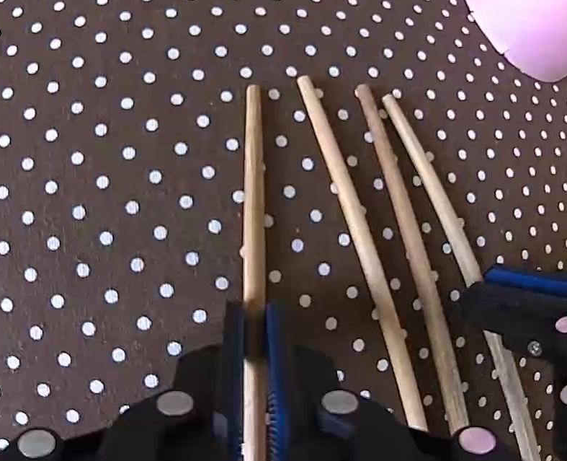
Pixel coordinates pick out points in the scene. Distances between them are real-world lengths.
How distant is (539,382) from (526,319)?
2.34 inches

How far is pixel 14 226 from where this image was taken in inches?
4.37

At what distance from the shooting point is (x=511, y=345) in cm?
12.6

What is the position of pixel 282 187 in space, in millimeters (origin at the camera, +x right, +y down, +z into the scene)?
(0, -13, 135)

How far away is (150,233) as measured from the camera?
122mm

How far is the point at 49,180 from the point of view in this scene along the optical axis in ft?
0.381

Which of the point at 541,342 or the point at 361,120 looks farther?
the point at 361,120

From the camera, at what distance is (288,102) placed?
141mm

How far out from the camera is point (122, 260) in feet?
0.390

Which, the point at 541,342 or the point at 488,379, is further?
the point at 488,379

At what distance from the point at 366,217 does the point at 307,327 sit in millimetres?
40

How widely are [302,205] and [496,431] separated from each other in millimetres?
114

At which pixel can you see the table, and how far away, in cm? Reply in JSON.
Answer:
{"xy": [29, 155], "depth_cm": 11.5}

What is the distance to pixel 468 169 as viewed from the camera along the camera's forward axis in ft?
0.514

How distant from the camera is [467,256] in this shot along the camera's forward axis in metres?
0.143

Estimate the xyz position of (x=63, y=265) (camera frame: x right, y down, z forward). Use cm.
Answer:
(-6.2, 1.1, 11.4)

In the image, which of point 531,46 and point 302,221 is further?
point 531,46

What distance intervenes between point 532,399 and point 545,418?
1.4 centimetres
